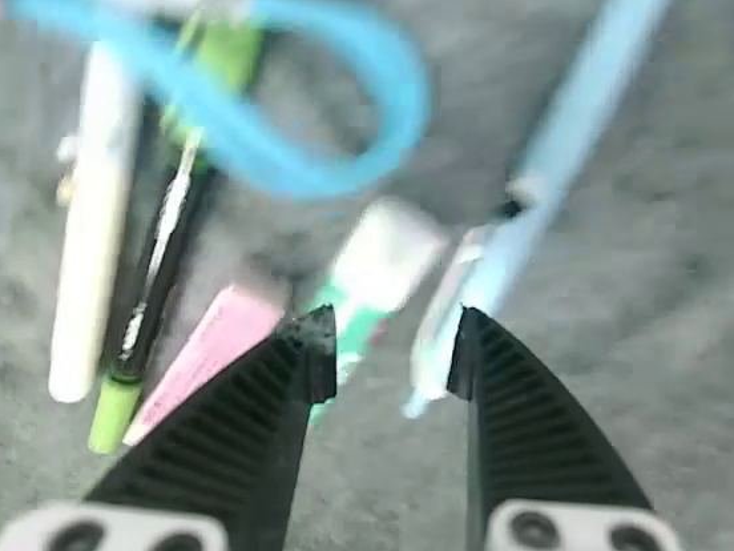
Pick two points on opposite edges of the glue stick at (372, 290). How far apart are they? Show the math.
Real size ≈ 2.3 cm
Edges: (332, 259), (398, 311)
Apparent size = √((398 - 332)² + (311 - 259)²) = 84 px
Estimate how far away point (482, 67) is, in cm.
14.4
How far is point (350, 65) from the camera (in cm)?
14.4
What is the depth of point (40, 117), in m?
0.147
